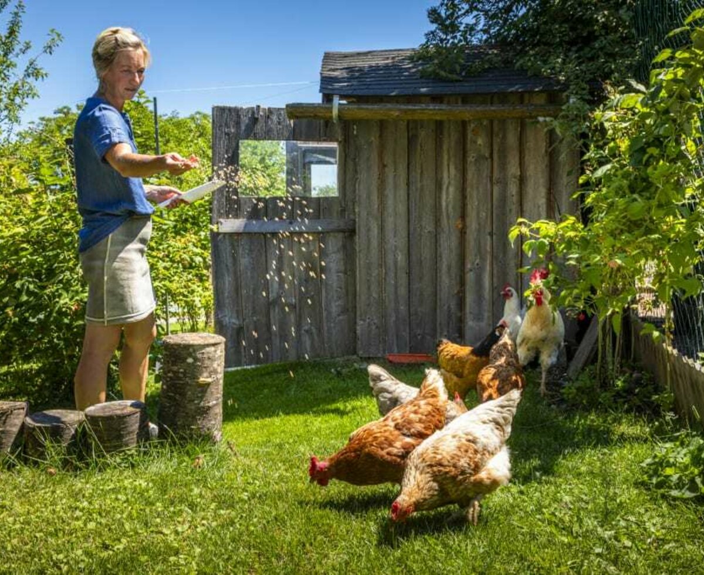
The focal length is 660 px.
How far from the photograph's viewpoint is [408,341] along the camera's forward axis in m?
6.91

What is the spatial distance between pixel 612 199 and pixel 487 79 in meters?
3.58

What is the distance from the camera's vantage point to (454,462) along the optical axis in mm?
3158

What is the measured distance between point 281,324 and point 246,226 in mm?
1060

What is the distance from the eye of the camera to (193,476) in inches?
144

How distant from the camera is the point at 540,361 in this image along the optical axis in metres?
5.60

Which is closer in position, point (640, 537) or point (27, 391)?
point (640, 537)

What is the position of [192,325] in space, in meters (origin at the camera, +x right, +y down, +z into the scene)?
(-1.87, 0.45, 7.81)

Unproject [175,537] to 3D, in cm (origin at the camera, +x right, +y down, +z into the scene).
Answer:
(-80, 113, 301)

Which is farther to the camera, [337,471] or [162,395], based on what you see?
[162,395]

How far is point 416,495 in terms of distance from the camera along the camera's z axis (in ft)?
9.96

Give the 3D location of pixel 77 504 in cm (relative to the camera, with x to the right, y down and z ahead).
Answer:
(-136, 107, 328)

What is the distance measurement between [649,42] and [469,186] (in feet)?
6.60

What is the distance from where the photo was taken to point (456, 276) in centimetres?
683

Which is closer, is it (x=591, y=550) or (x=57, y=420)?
(x=591, y=550)

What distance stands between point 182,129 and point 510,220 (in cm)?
1427

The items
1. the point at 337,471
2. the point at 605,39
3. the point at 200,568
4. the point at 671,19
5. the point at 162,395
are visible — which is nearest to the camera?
the point at 200,568

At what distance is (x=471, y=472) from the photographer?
3.15 metres

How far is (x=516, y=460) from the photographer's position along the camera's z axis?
3.88 meters

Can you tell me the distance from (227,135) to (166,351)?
3.19m

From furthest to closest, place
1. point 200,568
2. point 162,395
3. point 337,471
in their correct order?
point 162,395 → point 337,471 → point 200,568

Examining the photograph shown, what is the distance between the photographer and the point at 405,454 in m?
3.44

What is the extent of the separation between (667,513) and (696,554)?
1.22 ft
